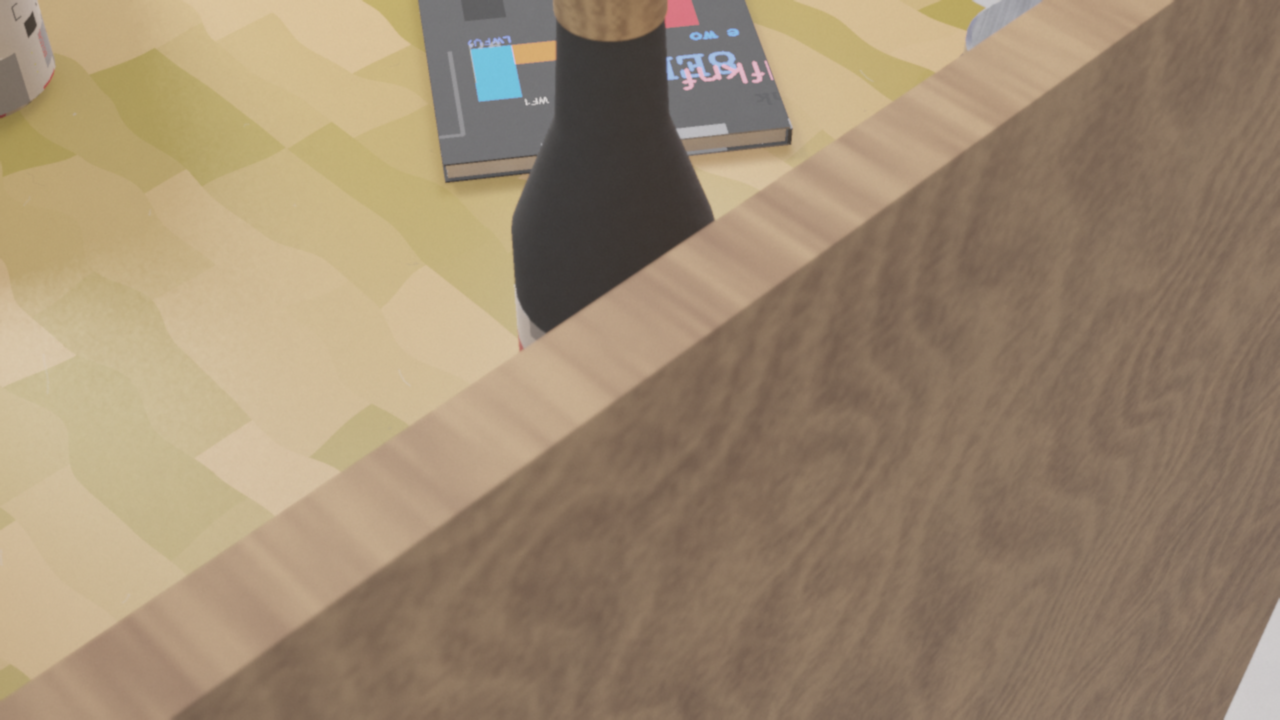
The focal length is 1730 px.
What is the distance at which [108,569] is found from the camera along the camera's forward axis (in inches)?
23.24

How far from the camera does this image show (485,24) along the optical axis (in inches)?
31.17

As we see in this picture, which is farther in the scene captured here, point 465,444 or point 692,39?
point 692,39

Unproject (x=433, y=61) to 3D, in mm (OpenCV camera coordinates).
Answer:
(-92, -134, 772)

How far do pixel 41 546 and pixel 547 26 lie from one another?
33.4 centimetres

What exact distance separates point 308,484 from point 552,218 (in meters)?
0.184

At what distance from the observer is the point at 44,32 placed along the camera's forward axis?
761 mm

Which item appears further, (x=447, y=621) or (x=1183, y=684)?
(x=1183, y=684)

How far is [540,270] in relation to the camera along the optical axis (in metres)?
0.491

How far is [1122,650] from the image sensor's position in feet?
2.272

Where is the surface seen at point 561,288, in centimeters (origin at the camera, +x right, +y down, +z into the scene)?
(-2.2, -2.0, 48.9)

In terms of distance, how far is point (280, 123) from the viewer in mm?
758

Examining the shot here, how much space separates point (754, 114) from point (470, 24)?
14.3cm

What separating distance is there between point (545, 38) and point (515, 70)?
0.027 metres

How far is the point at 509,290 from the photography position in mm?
685

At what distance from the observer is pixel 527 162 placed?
0.733 m

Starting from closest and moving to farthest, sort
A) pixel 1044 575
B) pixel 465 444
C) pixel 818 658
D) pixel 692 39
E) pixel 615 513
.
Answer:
pixel 465 444
pixel 615 513
pixel 818 658
pixel 1044 575
pixel 692 39

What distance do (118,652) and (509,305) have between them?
0.426 m

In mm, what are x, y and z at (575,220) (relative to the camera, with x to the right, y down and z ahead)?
(-18, -39, 478)

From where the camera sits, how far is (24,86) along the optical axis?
29.61 inches

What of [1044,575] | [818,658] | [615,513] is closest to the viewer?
[615,513]

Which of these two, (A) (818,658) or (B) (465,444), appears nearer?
(B) (465,444)

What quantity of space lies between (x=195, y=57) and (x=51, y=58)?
0.205ft
